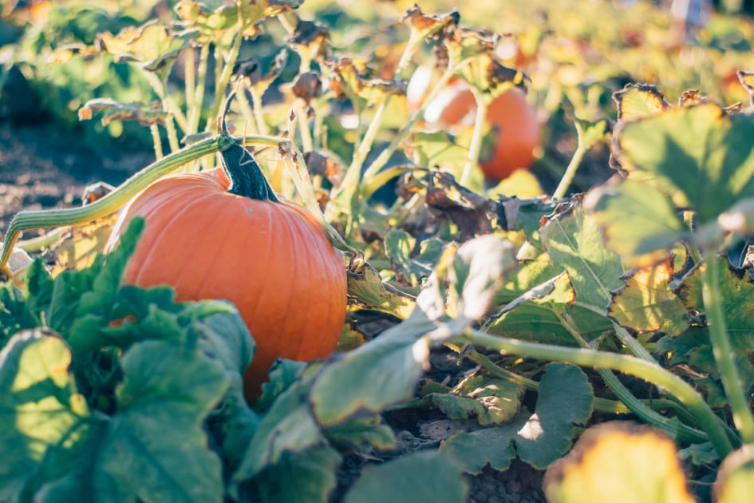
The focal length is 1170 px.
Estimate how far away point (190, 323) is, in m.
1.083
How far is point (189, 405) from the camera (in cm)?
103.0
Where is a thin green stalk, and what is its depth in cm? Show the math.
Location: (615, 365)
Opposite edges: (467, 329), (725, 429)
Apparent span = sqrt((725 - 467)**2 + (429 - 329)**2) = 277 px
Actual span ~ 24.8 cm
Distance = focal length * actual span / apparent span = 1170 * 24.8 / 277 = 104.8 cm
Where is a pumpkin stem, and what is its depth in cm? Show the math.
Location: (242, 165)
Opposite edges: (225, 100), (258, 200)
Apparent span = sqrt((258 - 225)**2 + (200 - 100)**2) = 105 px
Actual span ~ 12.1 cm
Distance = focal length * actual span / apparent span = 1170 * 12.1 / 105 = 134.8 cm
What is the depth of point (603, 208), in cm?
100.6
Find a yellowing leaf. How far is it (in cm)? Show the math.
Location: (649, 301)
Opposite edges: (621, 278), (687, 326)
Apparent span = sqrt((687 - 621)**2 + (326 - 278)**2) = 82 px
Actual span ~ 9.1 cm
Distance = focal length * actual span / apparent span = 1170 * 9.1 / 82 = 129.8 cm
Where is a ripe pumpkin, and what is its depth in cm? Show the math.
Location: (242, 258)
Opposite edges: (151, 186), (337, 337)
Apparent span = sqrt((337 - 151)**2 + (337 - 186)**2) = 240 px
Actual span ~ 26.6 cm
Distance = focal length * actual span / apparent span = 1170 * 26.6 / 240 = 129.7 cm
